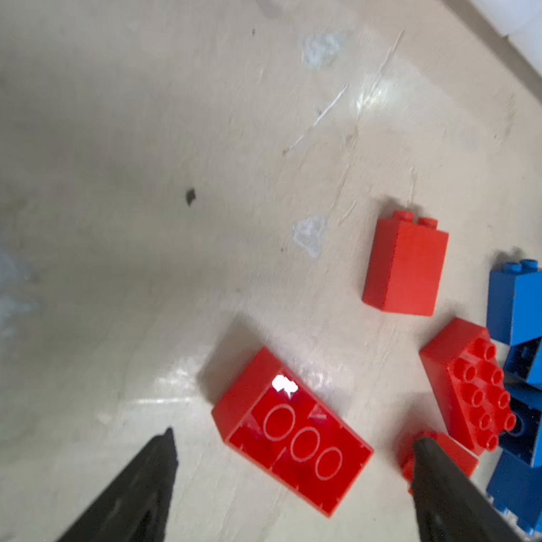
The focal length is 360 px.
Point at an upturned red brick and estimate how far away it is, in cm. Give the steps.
Position in the image: (300, 444)
Opposite edges: (232, 384), (355, 481)
Span in the image = √((355 − 232)² + (481 − 384)²) = 157 px
Actual span ≈ 6.6 cm
Depth = focal length × actual span / span in the image = 360 × 6.6 / 157 = 15.1 cm
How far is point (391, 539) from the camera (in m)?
0.203
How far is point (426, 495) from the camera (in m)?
0.085
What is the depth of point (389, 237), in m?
0.161
